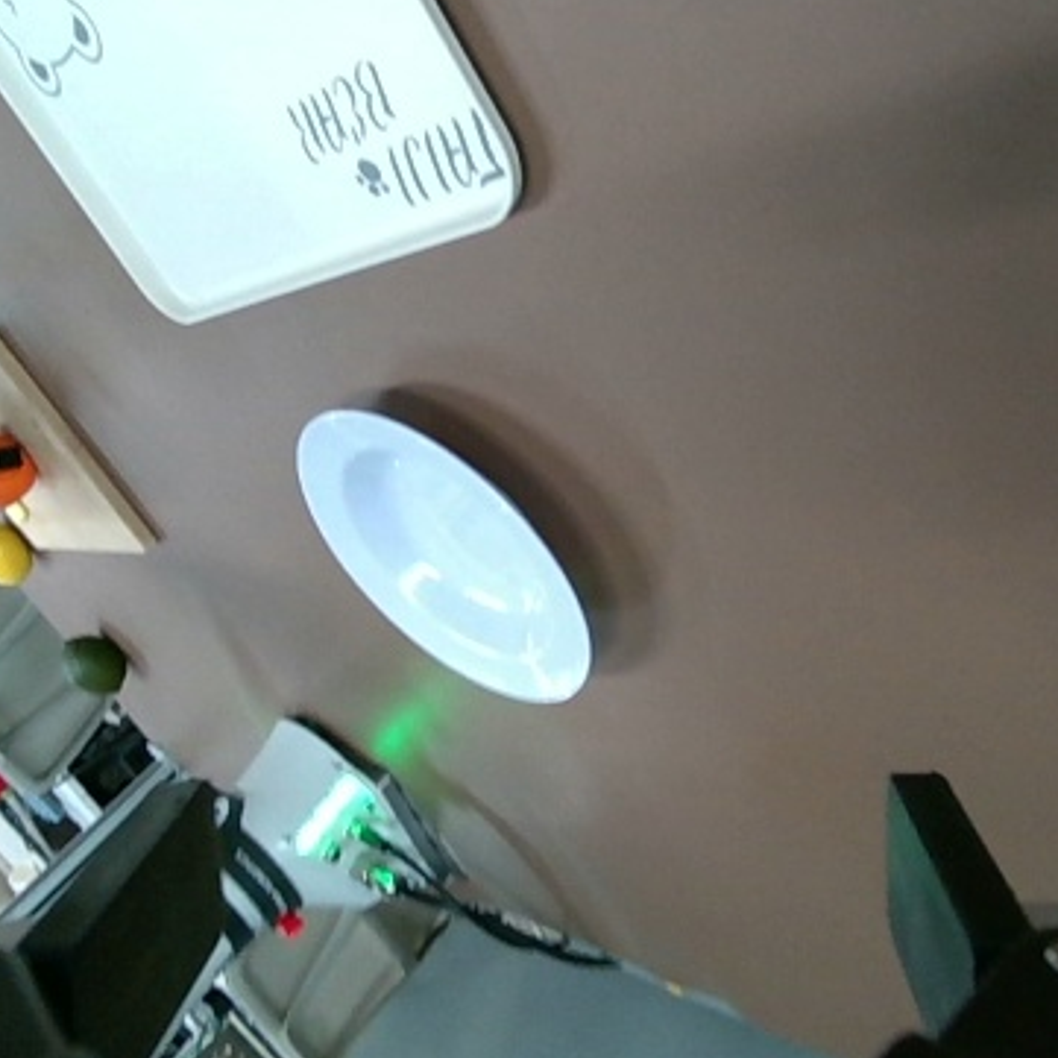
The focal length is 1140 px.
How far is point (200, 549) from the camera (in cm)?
100.2
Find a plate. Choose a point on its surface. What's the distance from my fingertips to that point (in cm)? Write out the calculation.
Where the fingertips would meet: at (556, 792), depth ~ 16.4 cm
Plate: at (426, 534), depth ~ 71.3 cm
Forward = object depth - fingertip depth = 71.3 - 16.4 = 54.9 cm
Right of the fingertips ~ -11.8 cm
Down from the fingertips ~ 3.8 cm
Straight-line distance = sqrt(forward**2 + right**2 + down**2) = sqrt(54.9**2 + (-11.8)**2 + 3.8**2) = 56.3 cm
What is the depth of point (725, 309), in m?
0.459
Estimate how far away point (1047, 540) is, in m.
0.432
